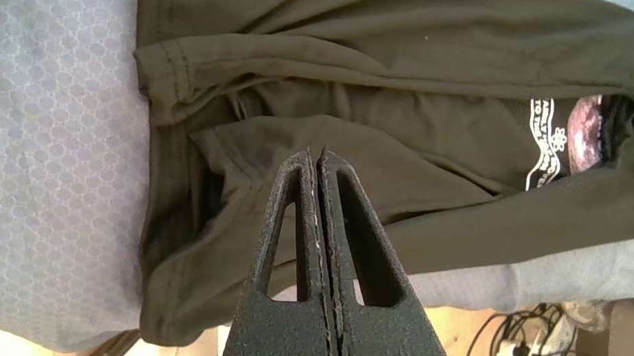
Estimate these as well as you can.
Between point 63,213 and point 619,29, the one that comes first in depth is point 63,213.
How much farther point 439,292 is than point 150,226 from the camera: 155 mm.
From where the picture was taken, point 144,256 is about 240 mm away.
